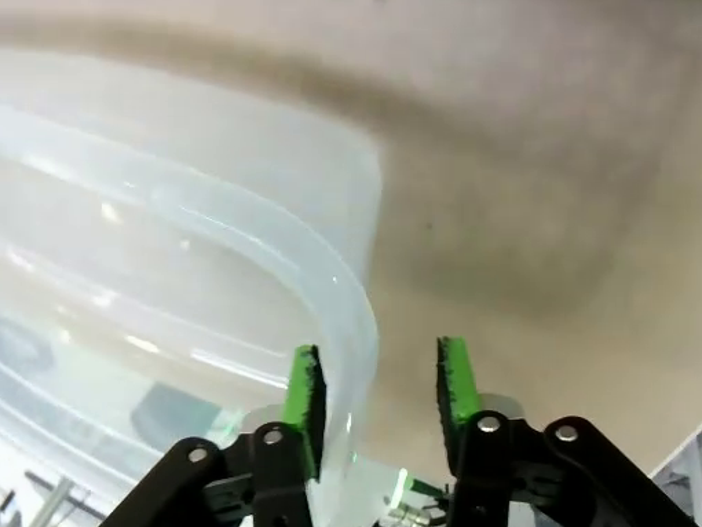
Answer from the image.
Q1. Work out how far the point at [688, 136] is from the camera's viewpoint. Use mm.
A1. 144 millimetres.

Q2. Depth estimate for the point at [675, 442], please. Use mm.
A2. Roughly 229 millimetres from the viewpoint.

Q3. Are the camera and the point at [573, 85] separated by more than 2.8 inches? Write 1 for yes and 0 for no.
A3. 1

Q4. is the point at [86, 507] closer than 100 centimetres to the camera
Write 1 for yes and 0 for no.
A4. 1

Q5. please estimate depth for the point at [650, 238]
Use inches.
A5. I'd estimate 6.7 inches.

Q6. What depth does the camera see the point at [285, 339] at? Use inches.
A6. 10.0 inches, roughly.

